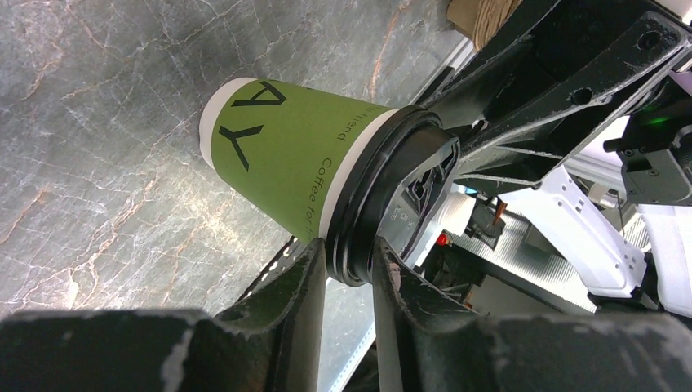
Of the surface at <249, 153> and the surface at <649, 261>, the one farther from the camera is the surface at <649, 261>.
In the real scene, the surface at <330, 119> and the green cup wall @ <277, 155> are separated by 2.7 centimetres, point to point.
Going straight from the surface at <293, 341> to the surface at <94, 129> covers 13.8 centimetres.
